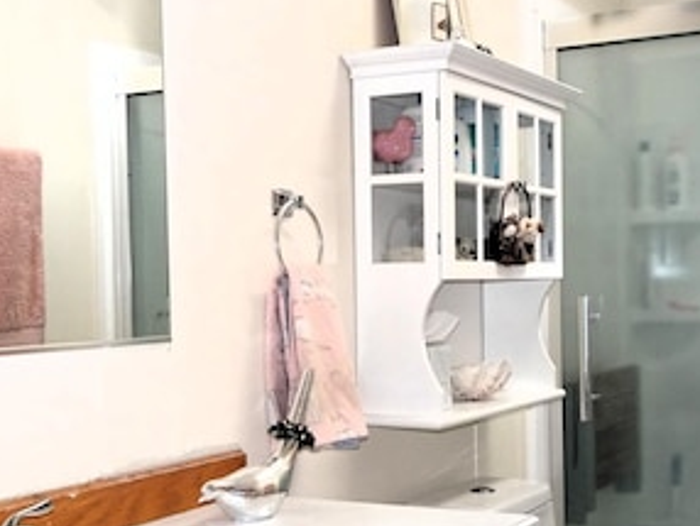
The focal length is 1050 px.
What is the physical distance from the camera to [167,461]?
149 centimetres

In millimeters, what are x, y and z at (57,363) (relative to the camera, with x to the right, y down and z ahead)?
(-361, 127, 1342)

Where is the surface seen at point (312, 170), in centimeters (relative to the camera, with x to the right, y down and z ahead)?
(-6, -16, 184)

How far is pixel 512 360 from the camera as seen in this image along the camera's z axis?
230cm

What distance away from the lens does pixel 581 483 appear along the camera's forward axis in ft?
9.33

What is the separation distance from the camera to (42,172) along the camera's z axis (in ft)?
4.40

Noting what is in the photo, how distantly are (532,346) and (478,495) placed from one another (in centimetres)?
39

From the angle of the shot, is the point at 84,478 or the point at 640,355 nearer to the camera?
the point at 84,478

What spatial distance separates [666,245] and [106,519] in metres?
1.86

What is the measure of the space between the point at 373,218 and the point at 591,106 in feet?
3.80

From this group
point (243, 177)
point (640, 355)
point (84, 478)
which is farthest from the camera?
point (640, 355)

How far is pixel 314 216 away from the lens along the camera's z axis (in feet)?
6.02

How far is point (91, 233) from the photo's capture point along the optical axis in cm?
140

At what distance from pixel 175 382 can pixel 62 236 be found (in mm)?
276

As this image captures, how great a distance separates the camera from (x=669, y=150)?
275cm

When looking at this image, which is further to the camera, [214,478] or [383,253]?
[383,253]

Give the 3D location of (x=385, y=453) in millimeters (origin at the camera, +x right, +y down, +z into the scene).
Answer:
(70, 374, 2026)

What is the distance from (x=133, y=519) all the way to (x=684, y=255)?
1810mm

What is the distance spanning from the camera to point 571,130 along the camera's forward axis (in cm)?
288

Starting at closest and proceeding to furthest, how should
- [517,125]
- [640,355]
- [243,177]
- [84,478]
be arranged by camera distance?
[84,478]
[243,177]
[517,125]
[640,355]

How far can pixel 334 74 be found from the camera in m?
1.91

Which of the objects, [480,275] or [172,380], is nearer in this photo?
[172,380]

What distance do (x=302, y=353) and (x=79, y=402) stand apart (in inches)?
15.9
